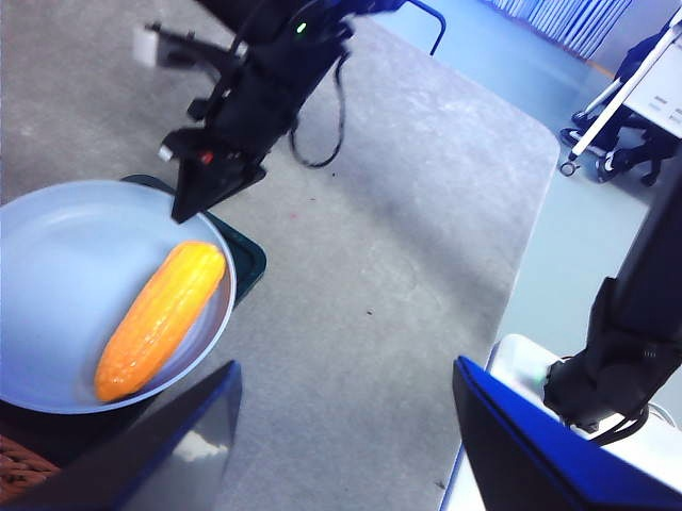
Prompt: In this wrist-cam shot, is the plate at (63, 257) on the left or the right side of the fingers?
Response: left

Prompt: How far forward until the jaws are level with the plate at (63, 257)?
Response: 28.1 cm

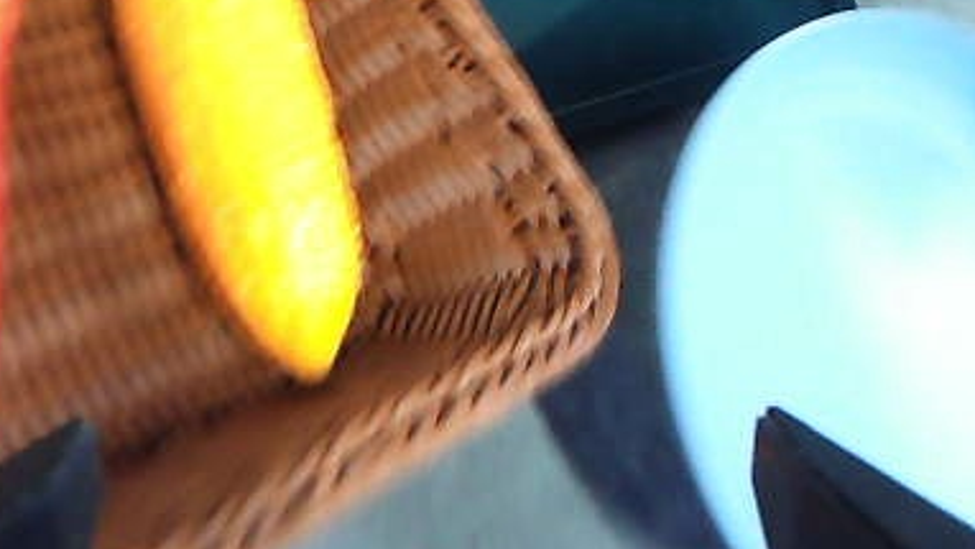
Prompt: In this wrist-cam shot, is the basket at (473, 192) on the left or the right side of the fingers?
Response: right

Prompt: How far forward until the jaws are level with the corn?
Response: 16.3 cm

